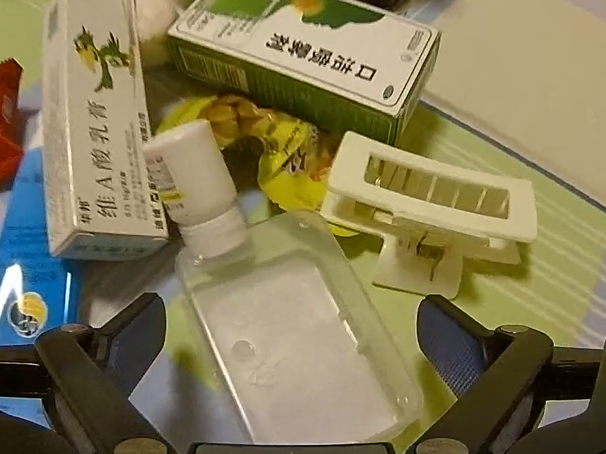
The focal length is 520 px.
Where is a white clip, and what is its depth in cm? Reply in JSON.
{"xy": [435, 214], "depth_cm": 18.9}
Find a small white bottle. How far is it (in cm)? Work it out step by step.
Location: (187, 167)
Edges: (171, 129), (222, 253)
Size in pixels = sqrt((222 - 171)**2 + (253 - 129)**2) = 134 px
Physical size ~ 5.0 cm
Depth = focal length * physical size / size in pixels = 520 * 5.0 / 134 = 19.4 cm
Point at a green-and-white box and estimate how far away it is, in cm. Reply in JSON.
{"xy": [328, 59], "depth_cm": 21.5}
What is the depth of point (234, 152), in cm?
23.8
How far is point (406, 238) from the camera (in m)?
0.195
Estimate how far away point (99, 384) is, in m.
0.073
